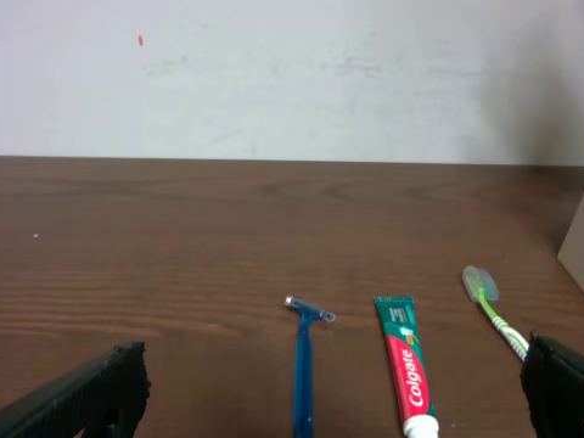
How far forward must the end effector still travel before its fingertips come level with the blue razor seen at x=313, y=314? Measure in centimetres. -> 19.7 centimetres.
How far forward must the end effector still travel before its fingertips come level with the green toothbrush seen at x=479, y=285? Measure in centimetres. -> 23.2 centimetres.
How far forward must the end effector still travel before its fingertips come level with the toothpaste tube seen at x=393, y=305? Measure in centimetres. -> 20.3 centimetres.
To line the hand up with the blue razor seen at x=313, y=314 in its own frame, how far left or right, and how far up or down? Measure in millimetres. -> Left 11 millimetres and down 149 millimetres.
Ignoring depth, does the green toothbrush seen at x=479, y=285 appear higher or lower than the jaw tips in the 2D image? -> Higher.
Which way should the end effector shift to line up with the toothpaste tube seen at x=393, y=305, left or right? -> Right.
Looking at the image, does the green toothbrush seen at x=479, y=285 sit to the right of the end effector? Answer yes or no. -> Yes.
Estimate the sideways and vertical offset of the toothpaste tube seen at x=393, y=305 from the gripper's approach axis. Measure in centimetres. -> Right 5.8 centimetres and down 14.4 centimetres.
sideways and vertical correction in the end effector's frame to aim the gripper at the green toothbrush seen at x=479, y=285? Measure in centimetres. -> Right 14.2 centimetres and down 14.3 centimetres.
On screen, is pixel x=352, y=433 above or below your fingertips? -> Below.
